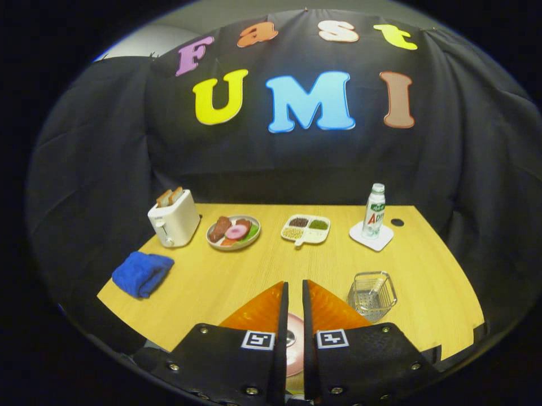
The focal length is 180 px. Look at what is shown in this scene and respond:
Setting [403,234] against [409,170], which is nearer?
[403,234]

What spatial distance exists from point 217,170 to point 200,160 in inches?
4.66

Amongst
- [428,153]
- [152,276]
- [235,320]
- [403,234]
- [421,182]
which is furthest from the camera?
[421,182]

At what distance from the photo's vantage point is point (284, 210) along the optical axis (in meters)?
0.83

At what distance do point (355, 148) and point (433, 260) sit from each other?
59.4 cm

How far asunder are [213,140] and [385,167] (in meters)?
0.83

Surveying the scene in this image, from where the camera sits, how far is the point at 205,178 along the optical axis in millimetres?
950

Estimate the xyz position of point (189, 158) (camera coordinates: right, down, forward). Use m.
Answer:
(-0.449, -0.281, 0.921)

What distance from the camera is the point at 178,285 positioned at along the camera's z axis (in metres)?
0.42

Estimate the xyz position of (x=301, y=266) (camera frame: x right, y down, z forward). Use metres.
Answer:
(0.077, 0.195, 0.463)

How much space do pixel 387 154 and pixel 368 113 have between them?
225 mm

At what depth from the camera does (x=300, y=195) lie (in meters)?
0.85

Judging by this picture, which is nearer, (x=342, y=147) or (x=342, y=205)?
(x=342, y=147)

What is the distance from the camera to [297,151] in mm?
773

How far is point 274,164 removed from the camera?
82.4 centimetres

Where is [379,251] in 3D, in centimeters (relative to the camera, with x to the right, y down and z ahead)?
(32.1, 16.8, 46.6)

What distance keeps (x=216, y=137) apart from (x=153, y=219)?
534mm

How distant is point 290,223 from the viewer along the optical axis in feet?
2.23

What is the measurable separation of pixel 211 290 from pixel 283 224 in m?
0.40

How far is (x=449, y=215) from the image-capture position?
0.67 m

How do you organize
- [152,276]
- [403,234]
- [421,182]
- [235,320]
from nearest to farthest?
[235,320]
[152,276]
[403,234]
[421,182]

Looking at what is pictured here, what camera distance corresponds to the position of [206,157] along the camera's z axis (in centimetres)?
89.5

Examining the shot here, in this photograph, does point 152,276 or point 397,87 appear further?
point 397,87
